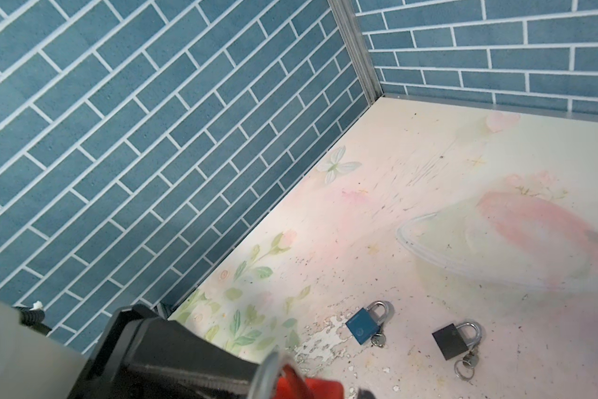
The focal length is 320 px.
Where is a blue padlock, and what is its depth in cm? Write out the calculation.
Pixel: (364, 324)
Opposite edges: (351, 333), (390, 305)
Apparent size = √((390 - 351)² + (333 - 305)²) = 48 px
Actual size ≈ 6.6 cm
Depth = focal length × actual size / apparent size = 320 × 6.6 / 48 = 44.0 cm
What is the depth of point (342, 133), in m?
0.856
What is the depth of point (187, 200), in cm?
69.3
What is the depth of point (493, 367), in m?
0.348
